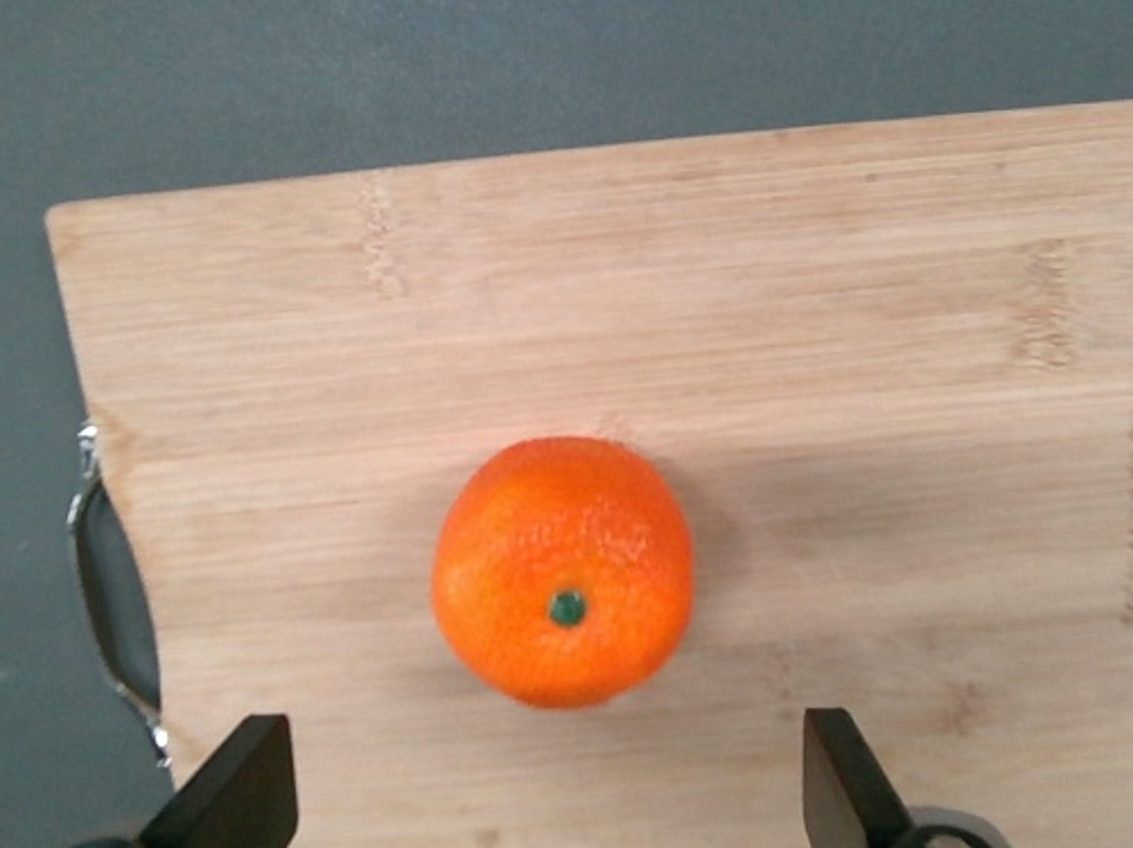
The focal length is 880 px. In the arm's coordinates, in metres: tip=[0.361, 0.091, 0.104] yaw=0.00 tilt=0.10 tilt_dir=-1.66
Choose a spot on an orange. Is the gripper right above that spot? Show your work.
Orange: pixel (563, 571)
Going straight down, the gripper lands at: (565, 661)
Gap right in the picture ~ 0.000 m
Gap up in the picture ~ 0.023 m
Picture right, in the arm's axes = (cos(yaw), sin(yaw)) = (cos(0.00), sin(0.00)) = (1.000, 0.000)
Picture up, in the arm's axes = (-sin(yaw), cos(yaw)) = (0.000, 1.000)
Move = gap right * picture right + gap up * picture up = 0.000 * (1.000, 0.000) + 0.023 * (0.000, 1.000) = (0.000, 0.023) m
Goal = tip + move = (0.361, 0.091) + (0.000, 0.023) = (0.361, 0.114) m
Length of the move = sqrt(0.000**2 + 0.023**2) = 0.023 m
Lined up (within 0.02 m)? 0.023 >= 0.02, so no
